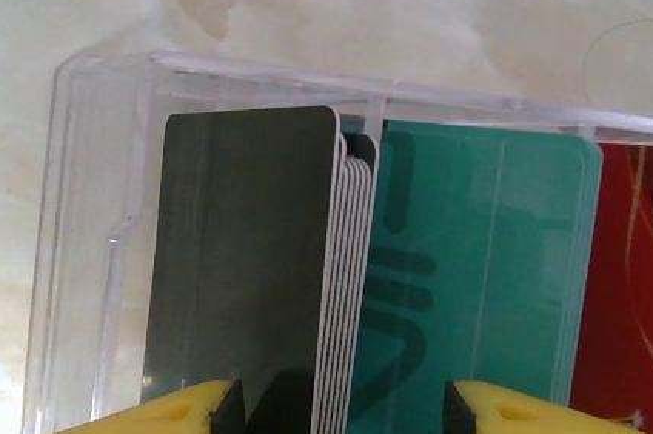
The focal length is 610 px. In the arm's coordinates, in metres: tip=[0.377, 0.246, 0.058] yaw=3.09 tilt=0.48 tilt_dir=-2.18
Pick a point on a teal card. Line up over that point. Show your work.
Teal card: at (496, 268)
Spot straight below the gripper: (346, 410)
Error right in the image ~ 0.021 m
Error up in the image ~ 0.023 m
Image right, in the arm's axes = (cos(yaw), sin(yaw)) = (cos(3.09), sin(3.09)) = (-0.999, 0.052)
Image up, in the arm's axes = (-sin(yaw), cos(yaw)) = (-0.052, -0.999)
Move = error right * image right + error up * image up = 0.021 * (-0.999, 0.052) + 0.023 * (-0.052, -0.999) = (-0.022, -0.022) m
New position = tip + move = (0.377, 0.246) + (-0.022, -0.022) = (0.355, 0.224) m
Length of the move = sqrt((-0.022)**2 + (-0.022)**2) = 0.031 m
Already lined up (within 0.02 m)? 0.031 >= 0.02, so no
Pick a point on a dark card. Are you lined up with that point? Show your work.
Dark card: at (242, 268)
Spot straight below the gripper: (346, 410)
Error right in the image ~ -0.015 m
Error up in the image ~ 0.021 m
Image right, in the arm's axes = (cos(yaw), sin(yaw)) = (cos(3.09), sin(3.09)) = (-0.999, 0.052)
Image up, in the arm's axes = (-sin(yaw), cos(yaw)) = (-0.052, -0.999)
Move = error right * image right + error up * image up = -0.015 * (-0.999, 0.052) + 0.021 * (-0.052, -0.999) = (0.014, -0.022) m
New position = tip + move = (0.377, 0.246) + (0.014, -0.022) = (0.391, 0.224) m
Length of the move = sqrt(0.014**2 + (-0.022)**2) = 0.026 m
Lined up (within 0.02 m)? 0.026 >= 0.02, so no
